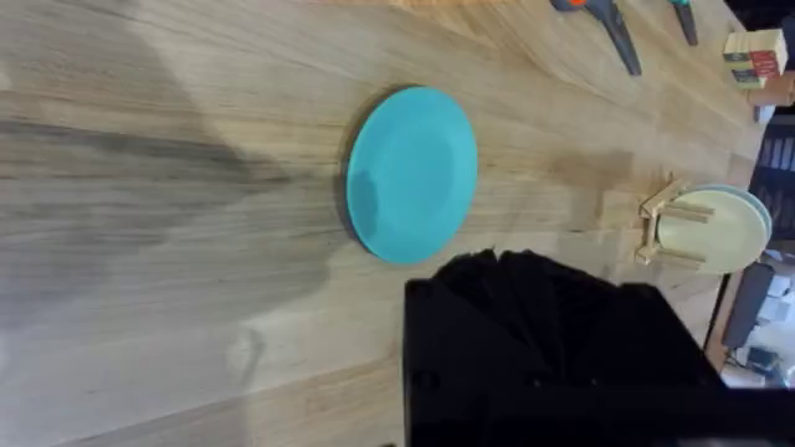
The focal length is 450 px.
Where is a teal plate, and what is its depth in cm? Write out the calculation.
Position in the image: (413, 165)
Edge pixels: (411, 87), (411, 262)
Apparent size = 262 - 87 = 175 px
Physical size ≈ 11.4 cm
Depth = focal length × physical size / apparent size = 450 × 11.4 / 175 = 29.3 cm
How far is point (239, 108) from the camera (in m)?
0.217
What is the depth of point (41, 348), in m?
0.186
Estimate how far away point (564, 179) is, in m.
0.438
